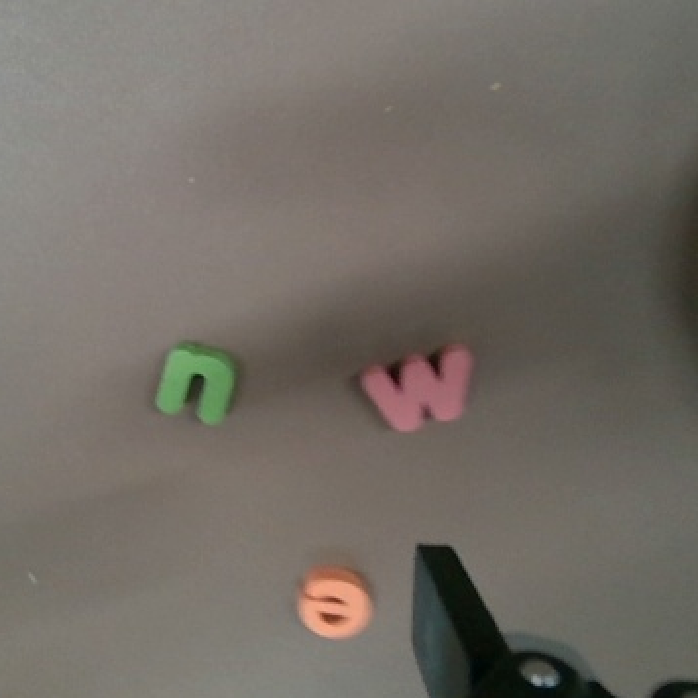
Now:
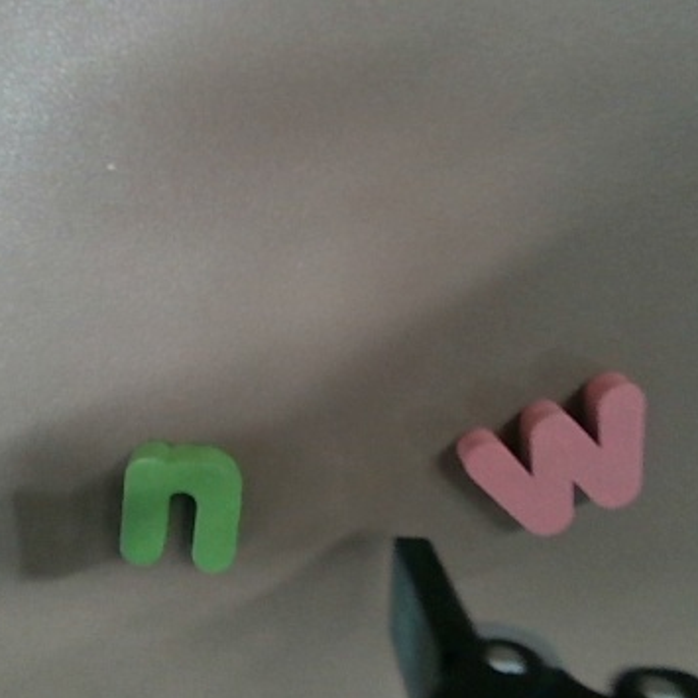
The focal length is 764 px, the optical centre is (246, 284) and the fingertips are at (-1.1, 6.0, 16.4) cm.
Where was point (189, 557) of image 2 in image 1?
[196, 413]
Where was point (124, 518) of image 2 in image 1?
[162, 384]
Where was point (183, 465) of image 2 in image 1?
[202, 358]
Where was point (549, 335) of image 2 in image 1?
[426, 316]
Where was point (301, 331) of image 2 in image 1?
[284, 291]
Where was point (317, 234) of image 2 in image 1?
[303, 236]
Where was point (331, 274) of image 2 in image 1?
[308, 260]
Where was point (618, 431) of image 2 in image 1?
[454, 377]
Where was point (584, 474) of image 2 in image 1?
[431, 399]
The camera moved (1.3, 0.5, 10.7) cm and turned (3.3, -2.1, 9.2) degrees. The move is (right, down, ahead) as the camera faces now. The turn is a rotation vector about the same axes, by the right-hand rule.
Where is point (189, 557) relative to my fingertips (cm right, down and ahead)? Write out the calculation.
In image 1: (196, 413)
Lens distortion: small
Corrected for the turn = (196, 413) rotated by (-3.3, 2.1, -9.2) degrees = (249, 463)
Parallax in y = 463 - 557 = -94 px
Pixels from centre = 463 - 284 = 179 px
Depth = (focal length * move down - pixels from centre * move ahead) / parallax = (764 * 0.5 - 179 * 10.7) / (-94) = (382 - 1915.3) / (-94) = -1533.3 / (-94) = 16.3 cm
Right of the camera = (x - centre x) * depth / focal length = (189 - 246) * 16.3 / 764 = -1.2 cm
Down from the camera = (y - centre y) * depth / focal length = (557 - 284) * 16.3 / 764 = 5.8 cm
From the fingertips = (right, down, depth) - fingertips = (-1.2, 5.8, 16.3) - (-1.1, 6.0, 16.4) = (-0.1, -0.2, -0.1) cm
Between the fingers? yes
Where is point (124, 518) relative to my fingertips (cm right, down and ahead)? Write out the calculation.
In image 1: (162, 384)
Lens distortion: small
Corrected for the turn = (162, 384) rotated by (-3.3, 2.1, -9.2) degrees = (210, 439)
Parallax in x = 210 - 124 = 86 px
Pixels from centre = 210 - 246 = -36 px
Depth = (focal length * move right - pixels from centre * move ahead) / parallax = (764 * 1.3 - (-36) * 10.7) / 86 = (993.2 - (-385.2)) / 86 = 1378.4 / 86 = 16.0 cm
Right of the camera = (x - centre x) * depth / focal length = (124 - 246) * 16.0 / 764 = -2.6 cm
Down from the camera = (y - centre y) * depth / focal length = (518 - 284) * 16.0 / 764 = 4.9 cm
From the fingertips = (right, down, depth) - fingertips = (-2.6, 4.9, 16.0) - (-1.1, 6.0, 16.4) = (-1.5, -1.1, -0.4) cm
Between the fingers? maybe
